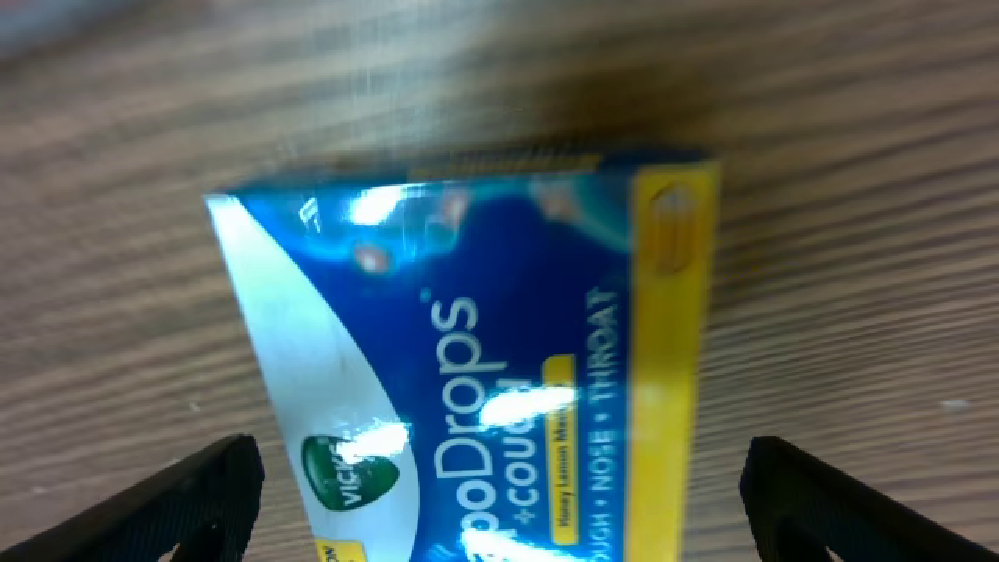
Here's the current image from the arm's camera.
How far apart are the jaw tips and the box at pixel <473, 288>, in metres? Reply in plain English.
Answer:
The distance separating the box at pixel <473, 288> from the fingertips is 0.035 metres.
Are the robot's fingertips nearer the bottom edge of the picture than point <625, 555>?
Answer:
No.
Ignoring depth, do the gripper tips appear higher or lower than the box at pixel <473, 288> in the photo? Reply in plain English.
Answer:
In the photo, the gripper tips appear lower than the box at pixel <473, 288>.
